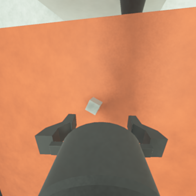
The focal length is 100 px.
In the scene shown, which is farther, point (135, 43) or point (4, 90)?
point (4, 90)

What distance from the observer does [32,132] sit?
36.1 centimetres

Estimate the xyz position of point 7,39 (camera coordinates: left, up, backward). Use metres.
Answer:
(0.241, 0.156, -0.290)

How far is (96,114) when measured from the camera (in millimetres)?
279

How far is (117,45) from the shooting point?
0.725ft

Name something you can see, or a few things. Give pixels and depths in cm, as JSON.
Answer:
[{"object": "cube", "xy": [93, 105], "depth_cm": 24.3}]

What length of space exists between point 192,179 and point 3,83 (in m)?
0.601

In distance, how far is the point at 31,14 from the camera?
43.50 inches

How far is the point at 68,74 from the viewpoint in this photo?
10.62 inches

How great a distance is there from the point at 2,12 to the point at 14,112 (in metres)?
1.493

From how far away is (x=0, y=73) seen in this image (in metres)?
0.328

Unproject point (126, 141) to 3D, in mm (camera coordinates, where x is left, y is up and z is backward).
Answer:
(-19, -29, -68)

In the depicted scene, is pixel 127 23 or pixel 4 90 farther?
pixel 4 90

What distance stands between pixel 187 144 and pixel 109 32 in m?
0.316

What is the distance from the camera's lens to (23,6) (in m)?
1.104

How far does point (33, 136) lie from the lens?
36.6 centimetres

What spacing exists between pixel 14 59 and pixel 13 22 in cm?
133.0
